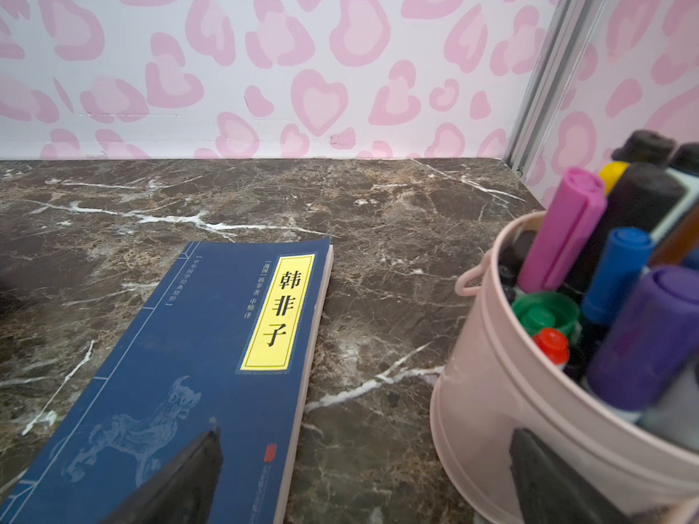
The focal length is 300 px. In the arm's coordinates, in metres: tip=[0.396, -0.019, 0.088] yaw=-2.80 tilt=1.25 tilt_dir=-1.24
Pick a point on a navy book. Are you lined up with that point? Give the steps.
Navy book: pixel (199, 374)
Going straight down, the gripper lands at: (356, 486)
Gap right in the image ≈ -0.095 m
Gap up in the image ≈ 0.051 m
Image right, in the arm's axes = (cos(yaw), sin(yaw)) = (cos(-2.80), sin(-2.80)) = (-0.942, -0.335)
Image up, in the arm's axes = (-sin(yaw), cos(yaw)) = (0.335, -0.942)
Move = gap right × image right + gap up × image up = -0.095 × (-0.942, -0.335) + 0.051 × (0.335, -0.942) = (0.107, -0.016) m
New position = tip + move = (0.396, -0.019) + (0.107, -0.016) = (0.503, -0.035) m
Distance to move = √(0.107² + (-0.016)²) = 0.108 m
Lined up (within 0.02 m)? 0.108 ≥ 0.02, so no
